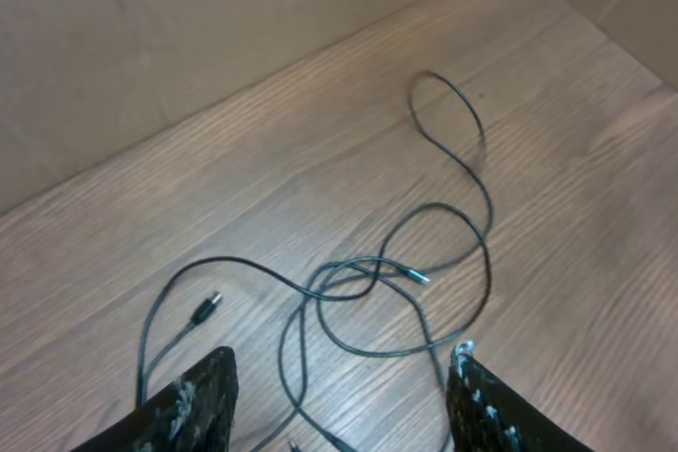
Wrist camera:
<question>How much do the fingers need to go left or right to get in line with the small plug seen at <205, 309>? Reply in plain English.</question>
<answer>With respect to the gripper tips, the lateral displacement of the small plug seen at <205, 309> is 0.157 m to the left.</answer>
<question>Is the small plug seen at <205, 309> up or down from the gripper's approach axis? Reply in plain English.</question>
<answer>To aim directly at the small plug seen at <205, 309>, the end effector must shift, in its own frame, down.</answer>
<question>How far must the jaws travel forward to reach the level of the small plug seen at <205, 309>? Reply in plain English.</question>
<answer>Depth-wise, along the approach, the small plug seen at <205, 309> lies in front of the fingers by 0.291 m.</answer>
